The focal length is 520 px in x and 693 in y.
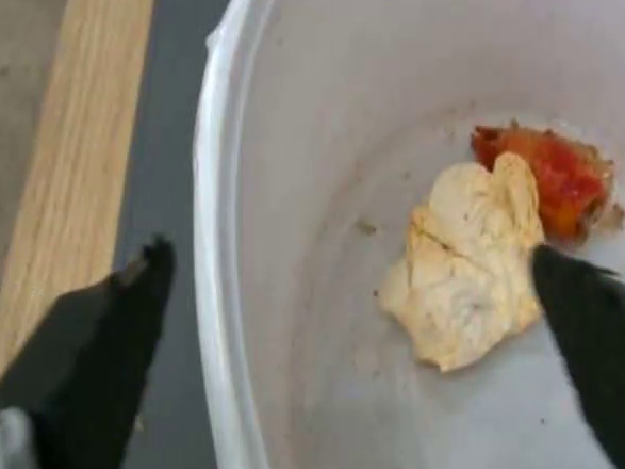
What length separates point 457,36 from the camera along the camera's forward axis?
7.46 inches

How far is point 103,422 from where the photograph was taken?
0.300 ft

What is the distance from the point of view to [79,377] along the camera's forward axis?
85 millimetres

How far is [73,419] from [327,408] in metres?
0.09

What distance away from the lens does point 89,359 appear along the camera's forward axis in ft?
0.29

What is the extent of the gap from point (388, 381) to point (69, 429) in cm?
10.8

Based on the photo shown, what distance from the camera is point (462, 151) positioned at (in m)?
0.21

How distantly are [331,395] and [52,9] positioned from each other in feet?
4.04

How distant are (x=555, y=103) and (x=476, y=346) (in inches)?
3.67

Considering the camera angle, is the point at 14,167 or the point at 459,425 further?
the point at 14,167

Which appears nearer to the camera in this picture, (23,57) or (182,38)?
(182,38)

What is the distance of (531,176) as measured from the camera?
185 mm

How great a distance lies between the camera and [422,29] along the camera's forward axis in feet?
0.59

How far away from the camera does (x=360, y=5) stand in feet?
0.50

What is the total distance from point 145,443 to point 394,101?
0.12 m

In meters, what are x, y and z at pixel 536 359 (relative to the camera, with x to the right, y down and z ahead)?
(0.078, 0.033, 0.179)

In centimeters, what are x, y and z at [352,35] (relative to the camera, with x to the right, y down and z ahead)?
(1.2, -4.4, 15.5)

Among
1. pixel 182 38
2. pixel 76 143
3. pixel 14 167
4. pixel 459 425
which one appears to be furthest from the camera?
pixel 14 167

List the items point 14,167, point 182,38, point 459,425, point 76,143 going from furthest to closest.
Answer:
1. point 14,167
2. point 182,38
3. point 76,143
4. point 459,425

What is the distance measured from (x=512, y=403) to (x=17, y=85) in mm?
1158

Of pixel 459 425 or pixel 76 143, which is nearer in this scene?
pixel 459 425

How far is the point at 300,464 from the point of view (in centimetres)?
15.4

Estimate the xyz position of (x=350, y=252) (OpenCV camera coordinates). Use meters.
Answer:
(0.014, 0.005, 0.185)
